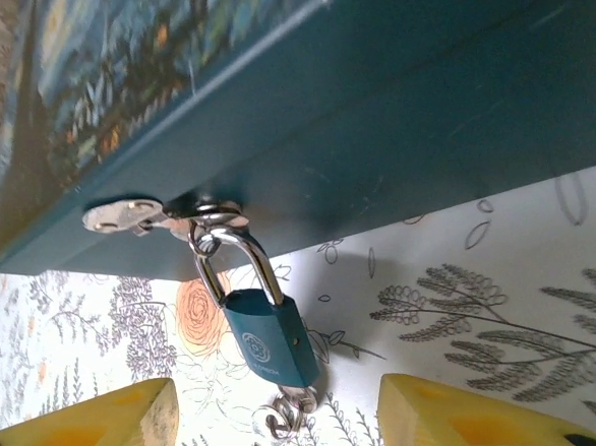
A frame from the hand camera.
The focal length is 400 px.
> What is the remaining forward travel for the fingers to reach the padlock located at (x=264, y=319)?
0.013 m forward.
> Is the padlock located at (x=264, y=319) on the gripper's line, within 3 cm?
Yes.
